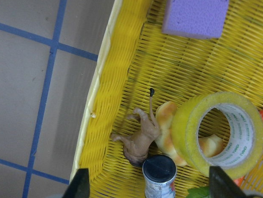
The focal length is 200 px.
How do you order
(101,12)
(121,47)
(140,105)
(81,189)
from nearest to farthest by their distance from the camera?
1. (81,189)
2. (121,47)
3. (101,12)
4. (140,105)

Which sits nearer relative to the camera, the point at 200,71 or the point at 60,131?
the point at 200,71

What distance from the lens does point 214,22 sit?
218 millimetres

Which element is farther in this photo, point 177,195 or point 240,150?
point 177,195

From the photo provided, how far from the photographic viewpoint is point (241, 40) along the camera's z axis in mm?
278

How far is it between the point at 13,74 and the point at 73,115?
4.52 inches

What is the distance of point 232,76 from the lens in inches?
11.54

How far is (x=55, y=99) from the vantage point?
0.327 metres

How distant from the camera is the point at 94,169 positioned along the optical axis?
0.317m

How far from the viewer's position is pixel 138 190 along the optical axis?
336 mm

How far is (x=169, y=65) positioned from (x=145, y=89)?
51 millimetres

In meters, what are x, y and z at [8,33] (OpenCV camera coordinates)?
(-0.186, -0.100, 0.301)

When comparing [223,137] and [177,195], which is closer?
[223,137]

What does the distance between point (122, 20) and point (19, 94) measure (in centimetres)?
21.7

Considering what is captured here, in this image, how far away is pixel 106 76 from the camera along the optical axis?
0.827ft

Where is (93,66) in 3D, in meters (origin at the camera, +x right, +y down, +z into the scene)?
(-0.059, -0.051, 0.307)

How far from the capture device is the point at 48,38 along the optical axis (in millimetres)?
300

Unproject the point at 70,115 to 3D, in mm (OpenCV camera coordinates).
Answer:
(-103, 28, 334)

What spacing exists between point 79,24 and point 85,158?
195mm

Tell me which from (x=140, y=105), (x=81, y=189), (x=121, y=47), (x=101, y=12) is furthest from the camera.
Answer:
(x=140, y=105)

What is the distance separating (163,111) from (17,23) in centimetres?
25.6

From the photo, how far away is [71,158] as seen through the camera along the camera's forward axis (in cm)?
35.8

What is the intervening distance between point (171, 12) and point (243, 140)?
0.198 metres
